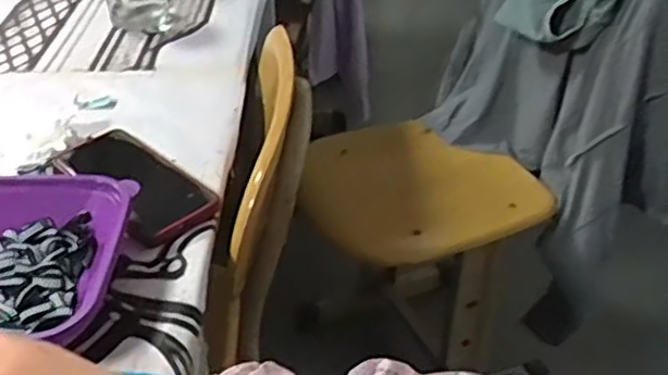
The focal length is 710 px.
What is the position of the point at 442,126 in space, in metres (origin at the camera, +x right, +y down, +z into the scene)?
(0.223, -0.128, 1.573)

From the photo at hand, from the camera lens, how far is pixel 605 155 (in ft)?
4.064

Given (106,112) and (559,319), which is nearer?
(106,112)

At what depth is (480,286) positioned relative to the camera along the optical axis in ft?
4.631

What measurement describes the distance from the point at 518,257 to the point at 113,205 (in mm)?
957

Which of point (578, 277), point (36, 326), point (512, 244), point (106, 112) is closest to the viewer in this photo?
point (36, 326)

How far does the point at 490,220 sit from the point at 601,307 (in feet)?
1.308

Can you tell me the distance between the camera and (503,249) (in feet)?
4.413

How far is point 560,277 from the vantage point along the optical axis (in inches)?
57.19

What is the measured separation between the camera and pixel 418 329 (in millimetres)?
1616

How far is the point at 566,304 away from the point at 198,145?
1.035 m

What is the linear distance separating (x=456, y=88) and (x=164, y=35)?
727 millimetres

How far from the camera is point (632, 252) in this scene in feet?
4.833

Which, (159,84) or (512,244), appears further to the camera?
(512,244)

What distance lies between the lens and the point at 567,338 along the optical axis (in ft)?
5.140

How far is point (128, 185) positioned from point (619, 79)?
2.938ft

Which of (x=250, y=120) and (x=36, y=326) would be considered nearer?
(x=36, y=326)

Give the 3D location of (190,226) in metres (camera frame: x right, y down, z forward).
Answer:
(-0.125, 0.034, 0.612)

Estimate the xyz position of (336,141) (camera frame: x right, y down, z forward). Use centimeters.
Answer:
(0.1, -8.9, 141.8)

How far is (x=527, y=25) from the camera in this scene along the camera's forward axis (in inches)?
51.51

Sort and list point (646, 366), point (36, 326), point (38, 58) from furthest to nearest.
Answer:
point (646, 366) → point (38, 58) → point (36, 326)

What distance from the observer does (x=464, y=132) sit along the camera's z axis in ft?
5.018

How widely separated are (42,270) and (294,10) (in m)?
1.422
